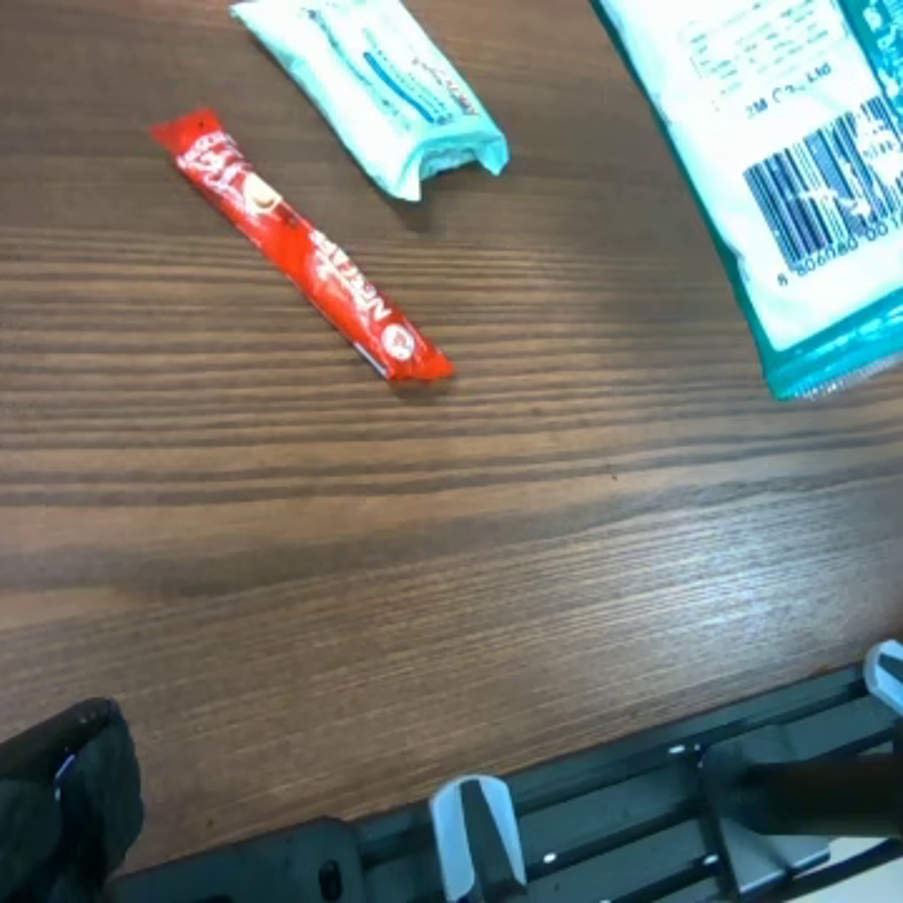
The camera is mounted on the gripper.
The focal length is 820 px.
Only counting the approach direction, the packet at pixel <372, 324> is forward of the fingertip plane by 24.7 cm.
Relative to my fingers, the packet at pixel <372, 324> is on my left.
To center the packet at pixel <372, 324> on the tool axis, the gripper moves 6.3 cm left and 2.6 cm down.
